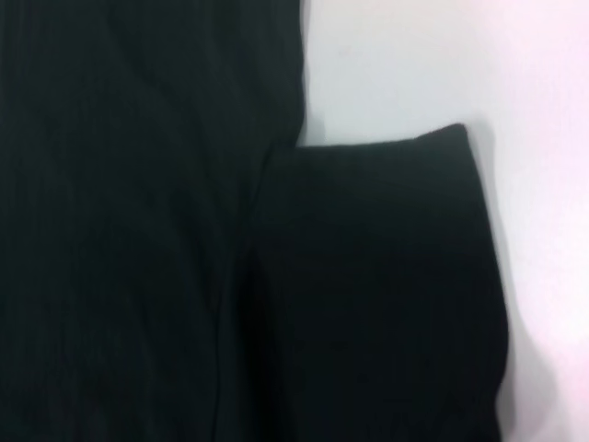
Distance of the spot at pixel [312, 343] from the lens? (in mm) Digits only.
=> 228
How far off is the spot at pixel [34, 228] from whoever took this picture? (in mm) Digits only.
=> 342
I want to know how far the spot at pixel [153, 133] is from the camera. (in mm) Digits only.
=> 307
